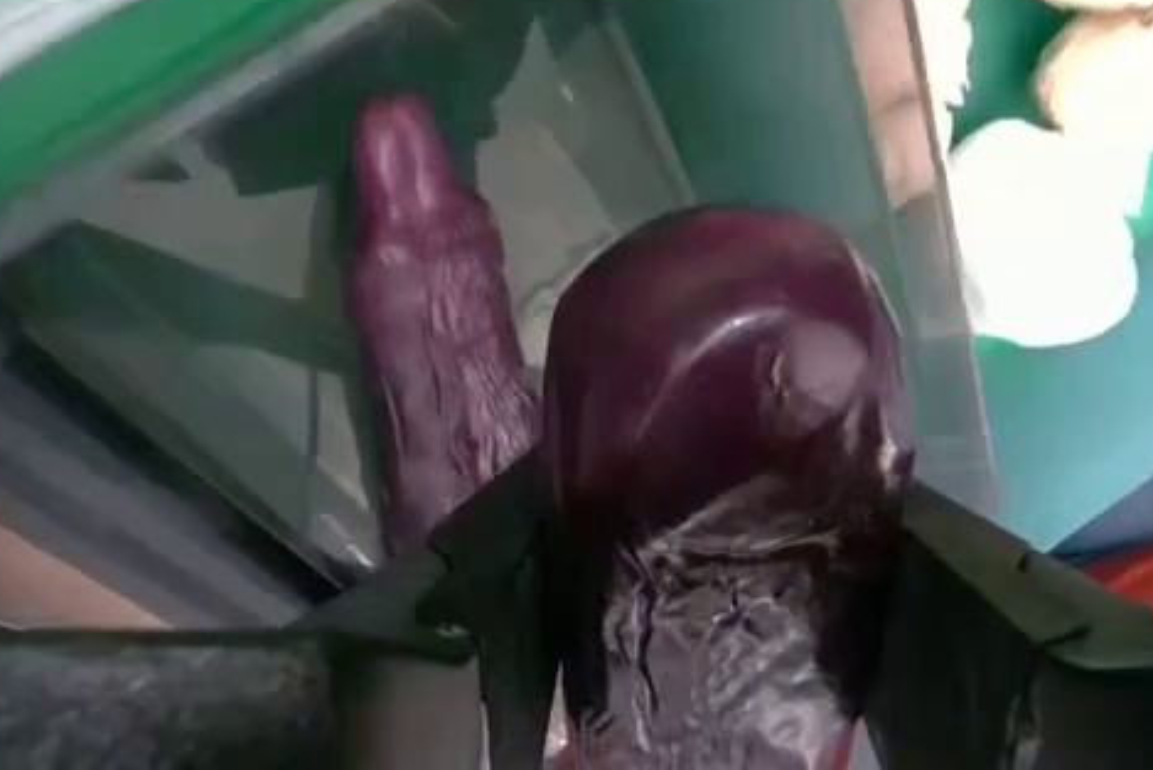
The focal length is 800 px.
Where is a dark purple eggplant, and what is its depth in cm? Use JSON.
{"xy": [431, 298], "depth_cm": 15.2}
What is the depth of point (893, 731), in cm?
7.4
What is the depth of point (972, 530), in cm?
7.3
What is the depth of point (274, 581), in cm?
17.6
